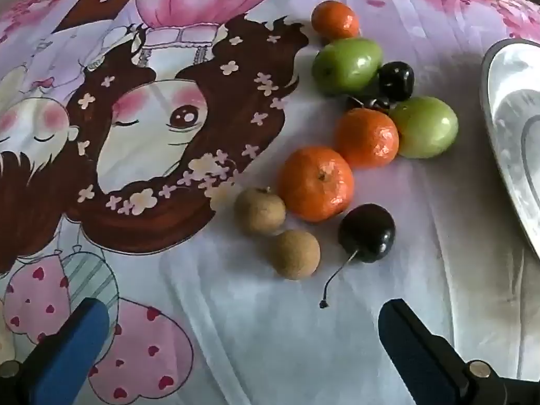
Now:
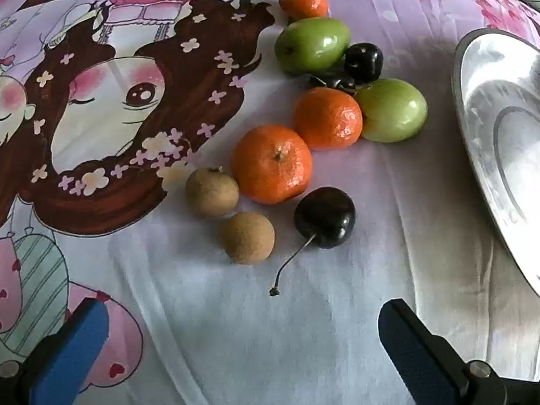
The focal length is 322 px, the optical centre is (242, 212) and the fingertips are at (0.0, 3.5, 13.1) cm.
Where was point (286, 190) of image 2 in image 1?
[331, 208]
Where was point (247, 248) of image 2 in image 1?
[295, 264]
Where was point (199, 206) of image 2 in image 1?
[248, 225]
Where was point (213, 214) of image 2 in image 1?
[262, 232]
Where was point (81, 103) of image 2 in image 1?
[125, 125]
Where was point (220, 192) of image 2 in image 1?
[268, 211]
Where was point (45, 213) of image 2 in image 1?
[93, 232]
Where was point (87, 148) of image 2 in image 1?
[134, 169]
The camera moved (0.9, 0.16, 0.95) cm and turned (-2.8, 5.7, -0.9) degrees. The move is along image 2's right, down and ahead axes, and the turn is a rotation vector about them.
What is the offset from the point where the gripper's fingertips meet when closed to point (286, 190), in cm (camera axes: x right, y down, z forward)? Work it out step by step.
Same point in image 1: (331, 208)
Lens distortion: too large to triangulate
Depth ≈ 18.1 cm
Right of the camera = (x - centre x) * depth / focal length = (286 - 242) * 18.1 / 322 = 2.5 cm
Down from the camera = (y - centre y) * depth / focal length = (190 - 212) * 18.1 / 322 = -1.2 cm
Offset = (right, down, depth) - fingertips = (2.5, -1.2, 18.1) - (0.0, 3.5, 13.1) = (2.5, -4.7, 5.0) cm
Would the fingertips close on that exact spot? no
